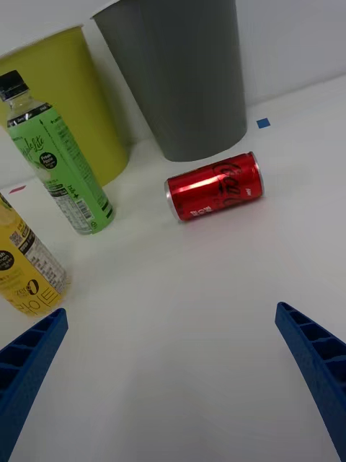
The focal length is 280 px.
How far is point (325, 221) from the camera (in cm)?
26.8
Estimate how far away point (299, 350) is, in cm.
12.0
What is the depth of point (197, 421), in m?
0.177
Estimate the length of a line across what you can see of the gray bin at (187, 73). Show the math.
Actual size ≈ 17.0 cm
Opposite edges: (127, 83), (241, 72)
Apparent size = sqrt((241 - 127)^2 + (83 - 72)^2) = 115 px
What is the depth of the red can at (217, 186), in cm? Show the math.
Actual size ≈ 10.3 cm
Opposite edges: (168, 203), (259, 173)
Apparent size = sqrt((259 - 168)^2 + (203 - 173)^2) = 96 px
Depth = focal length * actual size / apparent size = 280 * 10.3 / 96 = 30.0 cm
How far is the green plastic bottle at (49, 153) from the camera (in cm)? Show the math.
Actual size ≈ 6.0 cm
Opposite edges: (31, 166), (73, 137)
Apparent size = sqrt((73 - 31)^2 + (166 - 137)^2) = 51 px
Depth = focal length * actual size / apparent size = 280 * 6.0 / 51 = 32.9 cm
